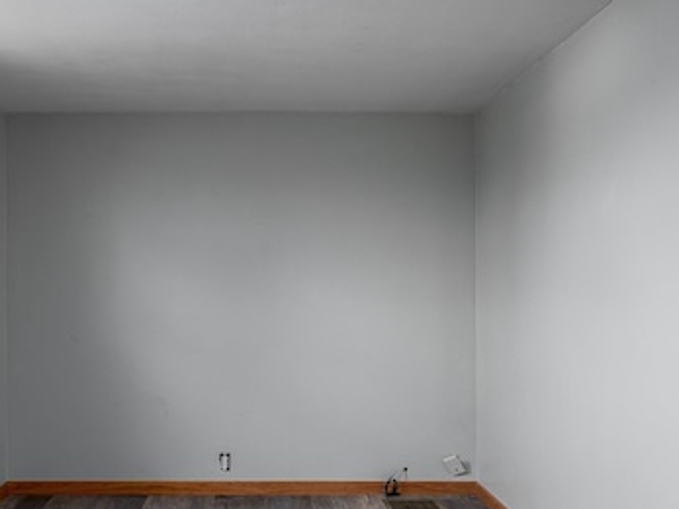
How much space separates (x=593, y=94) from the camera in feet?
11.3

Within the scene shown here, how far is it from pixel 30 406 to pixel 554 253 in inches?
138

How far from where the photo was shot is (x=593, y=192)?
11.1 ft

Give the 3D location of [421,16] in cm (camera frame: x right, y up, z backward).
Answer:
(35, 103, -339)

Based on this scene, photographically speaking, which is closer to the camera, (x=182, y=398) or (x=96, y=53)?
(x=96, y=53)

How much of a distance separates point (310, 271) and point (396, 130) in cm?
113

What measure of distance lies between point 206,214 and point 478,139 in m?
1.92

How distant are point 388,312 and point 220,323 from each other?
1.16m

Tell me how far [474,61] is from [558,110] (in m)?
0.55

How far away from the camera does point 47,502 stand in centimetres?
463

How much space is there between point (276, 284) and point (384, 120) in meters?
1.35

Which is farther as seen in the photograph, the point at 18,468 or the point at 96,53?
the point at 18,468

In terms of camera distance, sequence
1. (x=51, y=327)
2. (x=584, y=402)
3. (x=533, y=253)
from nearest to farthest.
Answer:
(x=584, y=402), (x=533, y=253), (x=51, y=327)

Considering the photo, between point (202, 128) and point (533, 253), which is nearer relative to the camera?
point (533, 253)

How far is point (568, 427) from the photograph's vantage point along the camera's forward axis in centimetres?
358

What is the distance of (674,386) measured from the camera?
2.70m

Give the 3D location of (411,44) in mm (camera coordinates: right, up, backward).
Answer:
(343, 1019, -3765)

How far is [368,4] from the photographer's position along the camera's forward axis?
10.6ft

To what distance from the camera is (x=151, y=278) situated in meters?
5.03

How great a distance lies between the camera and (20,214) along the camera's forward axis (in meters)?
4.97

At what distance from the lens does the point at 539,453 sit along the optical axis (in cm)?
396

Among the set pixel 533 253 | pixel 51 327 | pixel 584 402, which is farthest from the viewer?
pixel 51 327

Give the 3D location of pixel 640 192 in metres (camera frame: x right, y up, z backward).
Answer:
(1.14, 0.23, -2.98)
